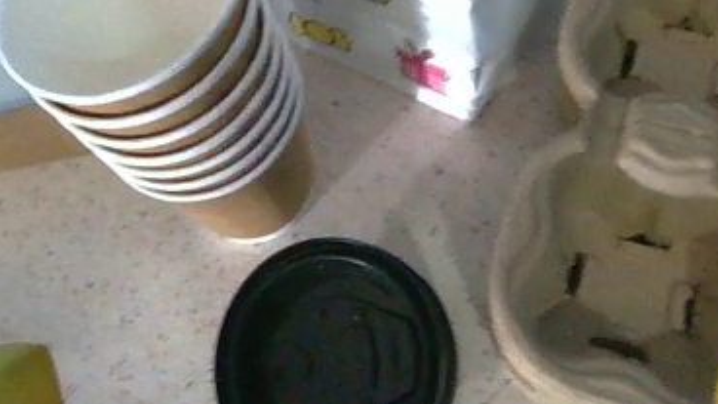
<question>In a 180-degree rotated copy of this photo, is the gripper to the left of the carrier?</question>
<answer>no</answer>
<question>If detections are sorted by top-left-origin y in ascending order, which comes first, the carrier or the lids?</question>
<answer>the carrier</answer>
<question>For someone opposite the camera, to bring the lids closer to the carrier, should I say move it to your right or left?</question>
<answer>left</answer>
